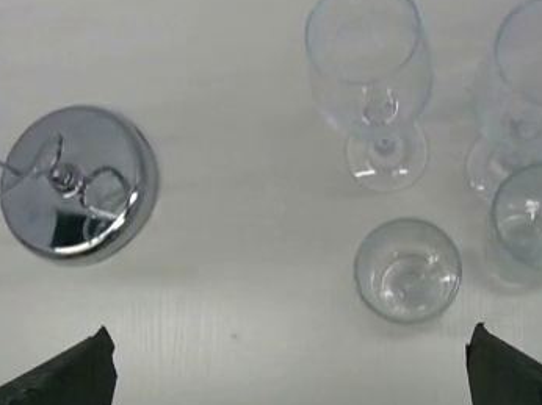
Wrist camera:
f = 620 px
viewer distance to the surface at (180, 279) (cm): 53.4
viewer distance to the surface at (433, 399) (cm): 45.5
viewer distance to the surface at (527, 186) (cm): 38.7
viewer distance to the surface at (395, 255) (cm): 49.0
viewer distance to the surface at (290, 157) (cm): 53.6
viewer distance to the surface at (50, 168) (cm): 55.4
